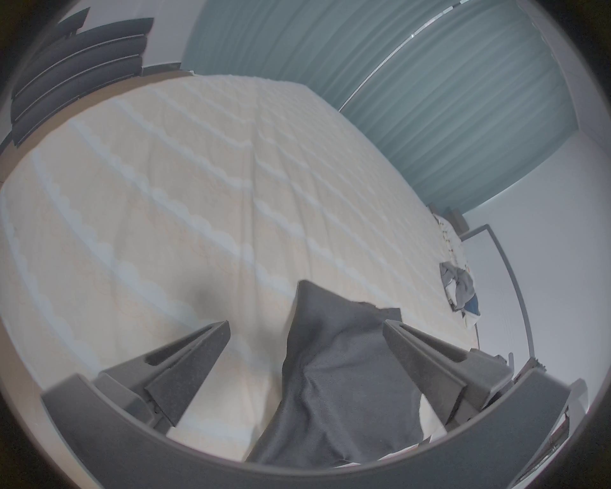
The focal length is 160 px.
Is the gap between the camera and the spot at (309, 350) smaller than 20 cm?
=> yes
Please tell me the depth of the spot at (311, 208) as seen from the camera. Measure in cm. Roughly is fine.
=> Depth: 26 cm.
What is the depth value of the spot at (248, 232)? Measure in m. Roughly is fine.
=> Approximately 0.17 m.
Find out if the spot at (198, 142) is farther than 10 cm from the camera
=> yes
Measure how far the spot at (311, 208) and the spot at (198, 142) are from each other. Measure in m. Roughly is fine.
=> 0.19 m
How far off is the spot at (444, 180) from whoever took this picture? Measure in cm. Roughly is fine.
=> The camera is 125 cm from the spot at (444, 180).
